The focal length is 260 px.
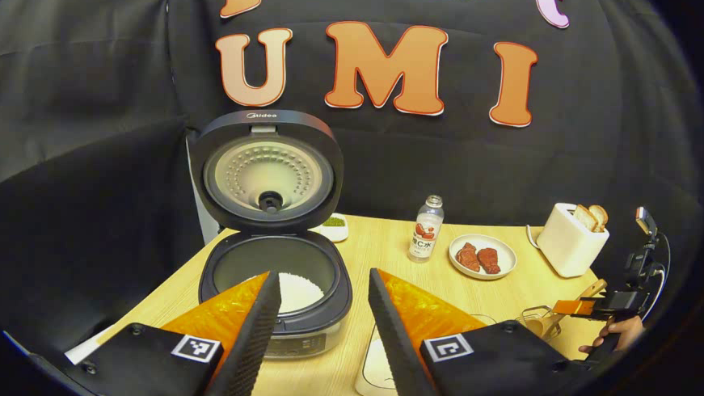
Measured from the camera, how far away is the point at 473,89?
2.039 feet

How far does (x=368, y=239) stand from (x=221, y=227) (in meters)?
0.77

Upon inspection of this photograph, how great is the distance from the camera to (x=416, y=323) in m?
0.09

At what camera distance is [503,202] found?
774 mm

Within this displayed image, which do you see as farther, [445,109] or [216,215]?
[445,109]

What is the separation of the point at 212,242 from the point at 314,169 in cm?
47.2

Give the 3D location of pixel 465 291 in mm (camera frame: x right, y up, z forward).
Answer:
(272, -255, 532)

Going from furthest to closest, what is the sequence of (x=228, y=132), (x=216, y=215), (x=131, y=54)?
(x=131, y=54) → (x=216, y=215) → (x=228, y=132)

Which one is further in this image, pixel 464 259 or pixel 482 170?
pixel 482 170

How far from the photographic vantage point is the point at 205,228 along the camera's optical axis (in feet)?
3.84

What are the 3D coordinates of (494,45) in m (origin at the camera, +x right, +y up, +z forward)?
(0.428, 0.463, 0.527)

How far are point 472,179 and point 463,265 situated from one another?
1.055ft

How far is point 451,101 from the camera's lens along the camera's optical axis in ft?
2.16

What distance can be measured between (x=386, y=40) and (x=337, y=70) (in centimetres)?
18.5

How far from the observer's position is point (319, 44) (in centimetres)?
64.4

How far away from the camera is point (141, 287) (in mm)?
758

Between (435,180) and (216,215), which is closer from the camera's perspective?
(216,215)

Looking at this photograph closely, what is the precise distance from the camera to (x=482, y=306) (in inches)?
18.75

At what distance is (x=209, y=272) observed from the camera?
0.35 meters

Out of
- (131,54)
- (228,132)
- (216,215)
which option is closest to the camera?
(228,132)

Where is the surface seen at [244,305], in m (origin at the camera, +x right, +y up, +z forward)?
(-0.046, -0.057, 0.100)

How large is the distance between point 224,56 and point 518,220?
126.6 cm

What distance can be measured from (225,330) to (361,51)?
0.77 metres
